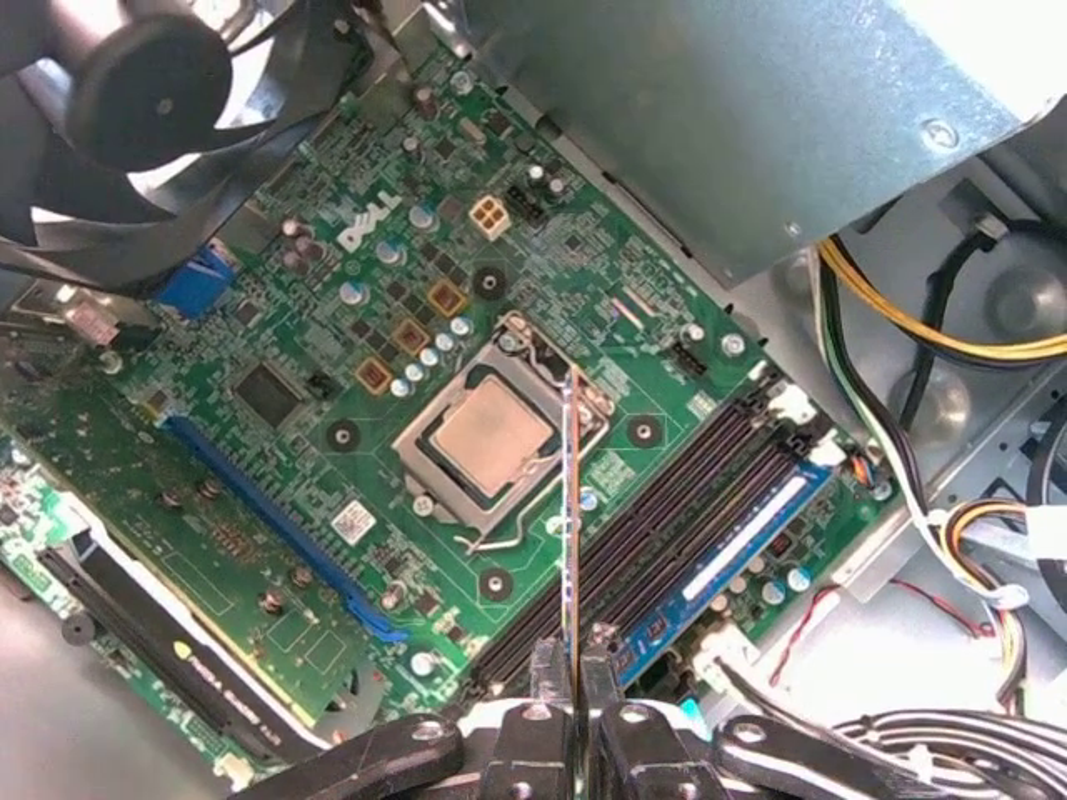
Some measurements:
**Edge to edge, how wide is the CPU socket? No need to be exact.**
approx. 0.05 meters

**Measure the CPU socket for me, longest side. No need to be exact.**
approx. 0.07 meters

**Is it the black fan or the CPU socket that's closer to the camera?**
the black fan

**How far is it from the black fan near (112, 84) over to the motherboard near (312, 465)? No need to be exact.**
approx. 0.14 meters

